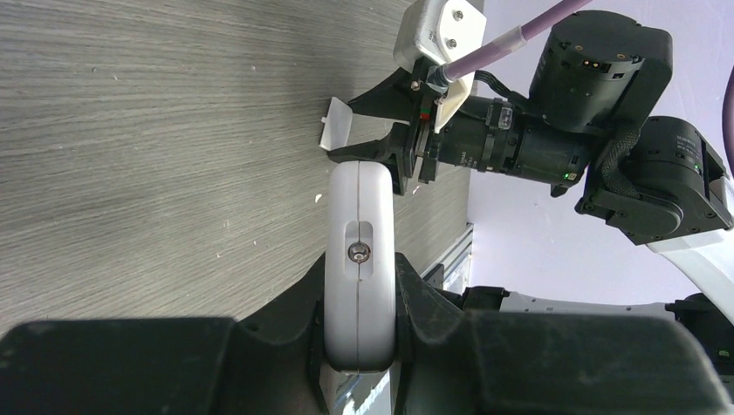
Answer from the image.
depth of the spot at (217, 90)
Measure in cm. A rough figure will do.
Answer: 25 cm
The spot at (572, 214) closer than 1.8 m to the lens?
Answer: Yes
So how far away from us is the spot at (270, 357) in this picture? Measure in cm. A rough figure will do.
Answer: 4 cm
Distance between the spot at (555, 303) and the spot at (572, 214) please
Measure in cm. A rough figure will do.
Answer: 26 cm
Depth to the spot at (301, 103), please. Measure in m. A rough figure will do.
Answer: 0.32 m
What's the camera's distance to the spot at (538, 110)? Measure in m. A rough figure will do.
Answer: 0.25 m
